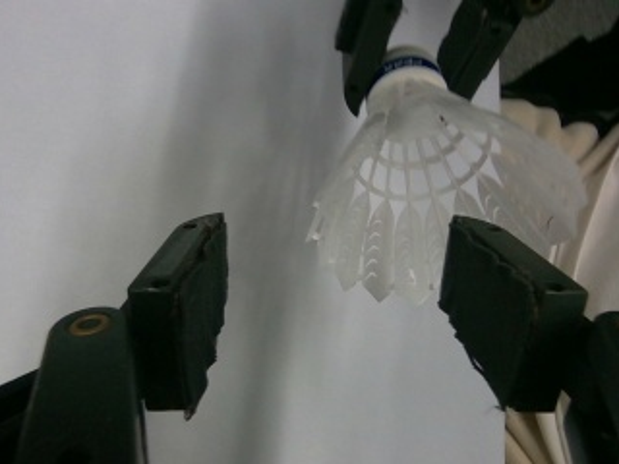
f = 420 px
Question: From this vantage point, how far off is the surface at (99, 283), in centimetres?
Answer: 20.2 cm

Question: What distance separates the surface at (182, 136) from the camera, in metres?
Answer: 0.227 m

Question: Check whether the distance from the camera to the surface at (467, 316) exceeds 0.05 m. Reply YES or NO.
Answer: YES

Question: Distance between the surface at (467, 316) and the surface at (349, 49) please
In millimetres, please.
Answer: 90 mm

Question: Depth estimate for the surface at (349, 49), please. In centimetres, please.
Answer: 13.3 cm

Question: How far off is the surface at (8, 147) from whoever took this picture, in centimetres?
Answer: 21.6 cm

